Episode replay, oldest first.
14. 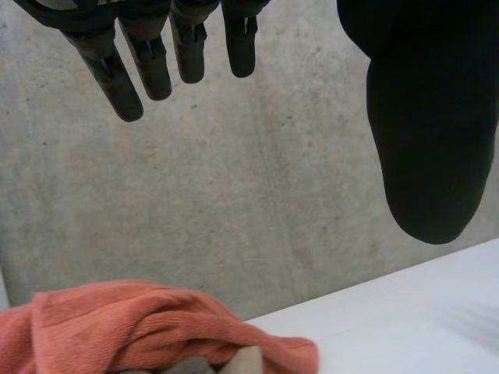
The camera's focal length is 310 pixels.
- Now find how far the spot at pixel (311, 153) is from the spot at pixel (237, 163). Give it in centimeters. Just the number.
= 18.0
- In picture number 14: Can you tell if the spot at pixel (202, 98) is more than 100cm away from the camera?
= no
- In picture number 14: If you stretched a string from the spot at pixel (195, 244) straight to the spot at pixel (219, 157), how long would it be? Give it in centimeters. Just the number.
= 19.8
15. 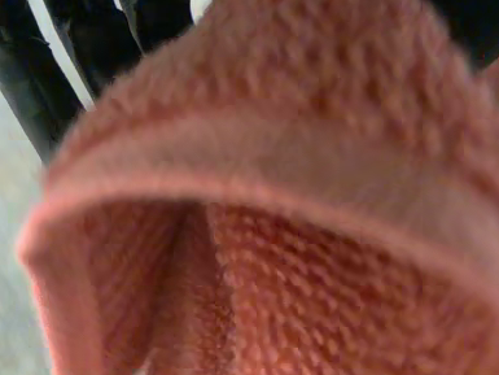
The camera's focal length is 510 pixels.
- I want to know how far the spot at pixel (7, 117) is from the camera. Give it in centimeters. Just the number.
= 48.6
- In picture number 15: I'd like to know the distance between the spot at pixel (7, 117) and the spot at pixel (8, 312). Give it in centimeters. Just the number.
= 19.2
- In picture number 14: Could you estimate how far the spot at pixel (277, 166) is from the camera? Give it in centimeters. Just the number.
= 70.5
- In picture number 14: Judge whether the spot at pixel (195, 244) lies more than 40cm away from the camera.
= yes
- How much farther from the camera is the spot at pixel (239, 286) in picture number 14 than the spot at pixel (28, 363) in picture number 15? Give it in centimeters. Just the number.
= 19.5
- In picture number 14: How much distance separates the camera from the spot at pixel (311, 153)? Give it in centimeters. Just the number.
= 72.2
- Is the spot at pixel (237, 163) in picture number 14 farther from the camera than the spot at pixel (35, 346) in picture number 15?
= yes
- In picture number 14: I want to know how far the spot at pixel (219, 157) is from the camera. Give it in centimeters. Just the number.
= 68.0
